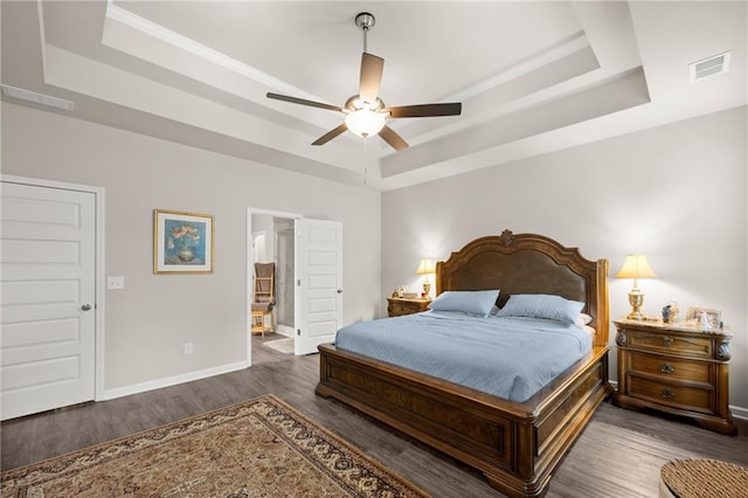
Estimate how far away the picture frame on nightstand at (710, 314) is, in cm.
308.7
